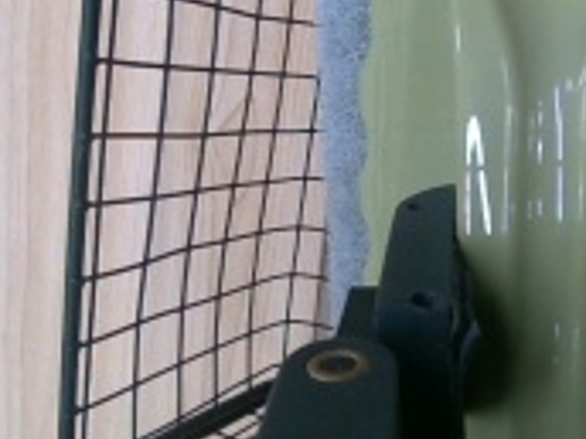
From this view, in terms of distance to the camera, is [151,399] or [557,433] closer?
[557,433]

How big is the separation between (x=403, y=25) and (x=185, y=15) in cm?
13.7

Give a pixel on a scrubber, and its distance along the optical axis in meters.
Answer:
(570, 18), 0.081 meters

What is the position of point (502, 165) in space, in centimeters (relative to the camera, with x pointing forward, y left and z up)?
(8.4, -2.4, 0.6)

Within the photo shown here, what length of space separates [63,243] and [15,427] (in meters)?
0.08

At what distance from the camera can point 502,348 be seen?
0.282 feet

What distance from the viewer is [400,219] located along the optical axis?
0.306ft

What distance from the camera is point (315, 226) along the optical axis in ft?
0.67

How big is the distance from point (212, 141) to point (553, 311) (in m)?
0.15

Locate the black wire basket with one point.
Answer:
[178,141]

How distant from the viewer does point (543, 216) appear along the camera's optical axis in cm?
8.2

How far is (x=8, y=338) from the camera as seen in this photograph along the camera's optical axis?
292mm

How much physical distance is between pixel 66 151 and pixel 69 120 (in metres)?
0.01

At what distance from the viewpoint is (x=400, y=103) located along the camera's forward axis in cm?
10.3

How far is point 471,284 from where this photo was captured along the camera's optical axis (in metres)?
0.09

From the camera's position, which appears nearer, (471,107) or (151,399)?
(471,107)

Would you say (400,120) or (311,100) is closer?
(400,120)

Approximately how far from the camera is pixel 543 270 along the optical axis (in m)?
0.08

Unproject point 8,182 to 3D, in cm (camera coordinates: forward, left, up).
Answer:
(28.1, 9.5, 1.3)
